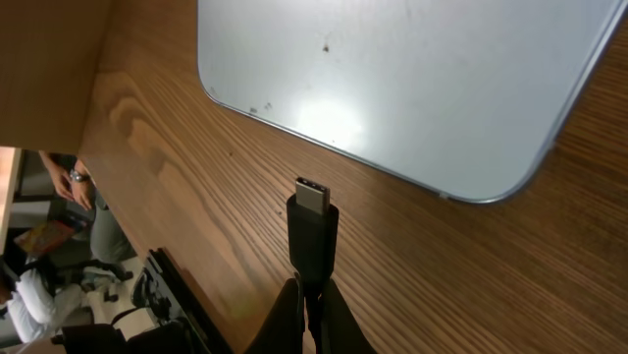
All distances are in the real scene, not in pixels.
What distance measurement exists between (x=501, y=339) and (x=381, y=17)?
0.795 feet

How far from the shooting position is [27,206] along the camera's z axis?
1.811 m

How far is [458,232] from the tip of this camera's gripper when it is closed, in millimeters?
172

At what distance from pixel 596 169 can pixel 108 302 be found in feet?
8.773

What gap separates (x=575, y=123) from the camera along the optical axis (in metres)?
0.191

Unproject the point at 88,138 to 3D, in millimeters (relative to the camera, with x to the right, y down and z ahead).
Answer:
(-462, -79, 656)

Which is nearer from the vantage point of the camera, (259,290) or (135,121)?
(259,290)

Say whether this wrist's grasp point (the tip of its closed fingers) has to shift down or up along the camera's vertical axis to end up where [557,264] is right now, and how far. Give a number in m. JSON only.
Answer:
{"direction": "down", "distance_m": 0.019}

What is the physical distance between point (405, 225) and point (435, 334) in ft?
0.273

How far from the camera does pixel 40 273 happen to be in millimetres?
1828

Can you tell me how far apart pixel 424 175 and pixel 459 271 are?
212 mm

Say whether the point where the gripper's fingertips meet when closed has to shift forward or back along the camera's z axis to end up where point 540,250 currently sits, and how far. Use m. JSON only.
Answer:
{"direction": "forward", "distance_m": 0.105}

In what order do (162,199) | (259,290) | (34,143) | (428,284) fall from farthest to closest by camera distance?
(34,143) → (162,199) → (259,290) → (428,284)

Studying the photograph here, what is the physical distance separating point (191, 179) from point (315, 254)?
378 millimetres

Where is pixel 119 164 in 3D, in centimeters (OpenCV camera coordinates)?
(-34.4, -2.1, 56.8)

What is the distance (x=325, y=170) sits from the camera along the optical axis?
0.300 m

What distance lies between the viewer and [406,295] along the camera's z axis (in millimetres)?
251

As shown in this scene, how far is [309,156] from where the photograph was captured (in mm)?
311

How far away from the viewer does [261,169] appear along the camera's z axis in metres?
0.351

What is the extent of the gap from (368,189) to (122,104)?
50.1 centimetres

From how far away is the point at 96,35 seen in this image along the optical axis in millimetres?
598

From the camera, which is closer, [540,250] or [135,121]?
[540,250]

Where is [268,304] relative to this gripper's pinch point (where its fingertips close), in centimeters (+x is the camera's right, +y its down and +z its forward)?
(-4.6, 10.2, 24.7)

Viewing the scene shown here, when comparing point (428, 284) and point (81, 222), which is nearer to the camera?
point (428, 284)

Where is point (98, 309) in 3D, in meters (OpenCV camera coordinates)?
(-1.505, 0.940, 2.234)

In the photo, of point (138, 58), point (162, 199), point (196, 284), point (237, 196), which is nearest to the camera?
point (237, 196)

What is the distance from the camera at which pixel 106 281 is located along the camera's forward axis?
6.981 feet
